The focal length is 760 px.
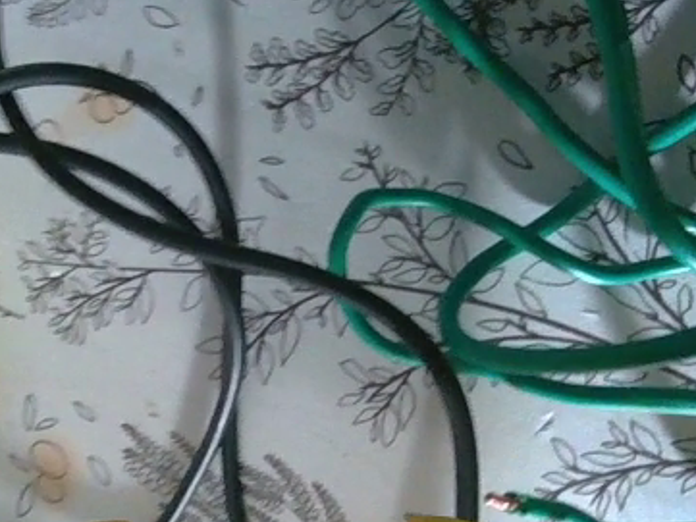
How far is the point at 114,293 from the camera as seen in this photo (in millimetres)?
133

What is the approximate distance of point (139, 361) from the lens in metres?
0.134

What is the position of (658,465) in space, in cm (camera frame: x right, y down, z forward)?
(4.5, 3.0, 11.4)

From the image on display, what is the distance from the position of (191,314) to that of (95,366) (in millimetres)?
24

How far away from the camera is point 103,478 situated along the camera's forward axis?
141mm

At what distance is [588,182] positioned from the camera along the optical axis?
10.8 centimetres

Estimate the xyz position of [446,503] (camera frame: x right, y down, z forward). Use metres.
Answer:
(0.016, 0.039, 0.123)

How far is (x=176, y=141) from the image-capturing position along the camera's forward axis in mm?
125

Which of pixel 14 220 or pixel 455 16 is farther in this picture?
pixel 14 220

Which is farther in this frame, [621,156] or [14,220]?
[14,220]

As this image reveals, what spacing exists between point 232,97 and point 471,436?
2.55 inches

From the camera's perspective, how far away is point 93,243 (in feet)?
0.435

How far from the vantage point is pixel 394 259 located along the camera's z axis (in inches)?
4.68

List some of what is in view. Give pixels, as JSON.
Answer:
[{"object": "green cable", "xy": [604, 251]}]

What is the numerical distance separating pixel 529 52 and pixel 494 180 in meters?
0.018

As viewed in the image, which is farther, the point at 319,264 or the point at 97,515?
the point at 97,515

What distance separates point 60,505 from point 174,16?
97 millimetres

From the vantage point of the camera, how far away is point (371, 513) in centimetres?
12.7
